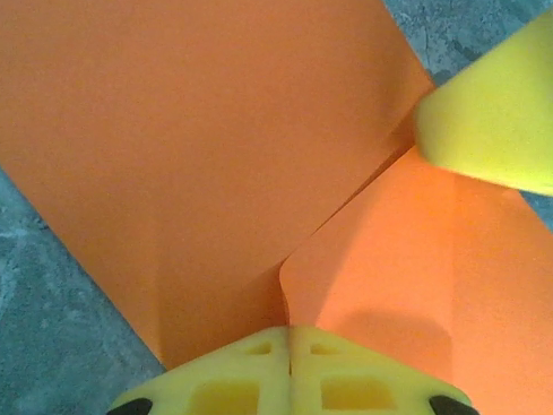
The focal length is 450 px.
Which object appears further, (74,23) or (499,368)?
(499,368)

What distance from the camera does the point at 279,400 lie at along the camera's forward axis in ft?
0.209

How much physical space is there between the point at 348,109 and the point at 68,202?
2.61 inches

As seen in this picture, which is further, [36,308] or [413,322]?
[413,322]

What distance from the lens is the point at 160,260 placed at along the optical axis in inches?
3.43

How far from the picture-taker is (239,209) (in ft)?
0.310

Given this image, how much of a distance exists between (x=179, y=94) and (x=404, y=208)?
61 mm

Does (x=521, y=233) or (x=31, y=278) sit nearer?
(x=31, y=278)

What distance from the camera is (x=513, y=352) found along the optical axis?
0.398ft

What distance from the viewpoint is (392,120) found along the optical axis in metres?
0.113

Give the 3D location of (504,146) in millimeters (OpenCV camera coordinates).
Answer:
(44, -12, 84)

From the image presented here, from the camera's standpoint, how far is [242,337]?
9.3 cm

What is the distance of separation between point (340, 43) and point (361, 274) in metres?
0.057

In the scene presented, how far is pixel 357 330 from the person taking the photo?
0.338ft

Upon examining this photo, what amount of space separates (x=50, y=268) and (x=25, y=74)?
3.6cm

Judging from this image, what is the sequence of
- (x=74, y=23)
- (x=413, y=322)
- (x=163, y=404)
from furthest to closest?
1. (x=413, y=322)
2. (x=74, y=23)
3. (x=163, y=404)

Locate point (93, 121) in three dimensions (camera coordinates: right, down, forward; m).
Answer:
(-0.035, -0.016, 0.084)

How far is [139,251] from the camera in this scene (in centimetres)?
8.6

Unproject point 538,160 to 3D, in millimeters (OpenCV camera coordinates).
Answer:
(48, -9, 79)

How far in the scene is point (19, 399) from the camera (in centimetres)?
7.8

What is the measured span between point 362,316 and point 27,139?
0.258 feet

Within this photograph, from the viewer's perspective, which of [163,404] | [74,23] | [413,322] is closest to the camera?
[163,404]
